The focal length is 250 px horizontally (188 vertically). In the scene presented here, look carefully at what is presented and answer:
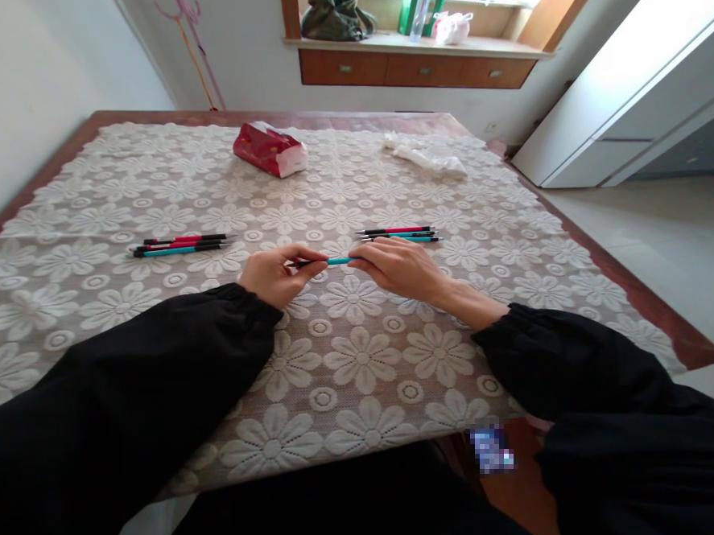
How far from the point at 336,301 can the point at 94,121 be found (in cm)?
76.8

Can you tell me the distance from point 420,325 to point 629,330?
29.8 centimetres

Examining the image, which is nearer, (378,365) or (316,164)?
(378,365)

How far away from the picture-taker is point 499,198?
521 mm

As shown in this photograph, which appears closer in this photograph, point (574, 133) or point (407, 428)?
point (407, 428)

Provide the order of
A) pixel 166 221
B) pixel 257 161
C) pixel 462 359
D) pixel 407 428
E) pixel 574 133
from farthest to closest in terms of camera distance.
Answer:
pixel 574 133 > pixel 257 161 > pixel 166 221 > pixel 462 359 > pixel 407 428

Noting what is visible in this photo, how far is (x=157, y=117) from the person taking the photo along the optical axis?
23.96 inches

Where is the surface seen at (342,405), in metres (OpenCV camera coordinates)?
(-0.015, 0.196, 0.260)

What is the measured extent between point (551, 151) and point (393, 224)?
1985mm

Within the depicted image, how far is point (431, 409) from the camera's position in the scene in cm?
26.5

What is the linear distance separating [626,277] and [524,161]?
6.789 ft

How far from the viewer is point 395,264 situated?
290 mm

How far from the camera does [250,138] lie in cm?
48.1

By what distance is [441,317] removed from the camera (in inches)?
13.17

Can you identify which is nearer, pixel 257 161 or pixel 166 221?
pixel 166 221

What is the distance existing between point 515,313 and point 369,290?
17.9 centimetres

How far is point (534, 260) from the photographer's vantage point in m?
0.416

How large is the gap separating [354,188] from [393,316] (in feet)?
1.126

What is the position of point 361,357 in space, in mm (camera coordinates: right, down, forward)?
(5, 142, 293)

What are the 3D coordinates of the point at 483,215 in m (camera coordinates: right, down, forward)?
(0.241, -0.130, 0.479)

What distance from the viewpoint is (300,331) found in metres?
0.305

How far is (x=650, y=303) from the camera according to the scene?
0.381 m

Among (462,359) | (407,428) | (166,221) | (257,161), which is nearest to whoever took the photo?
(407,428)
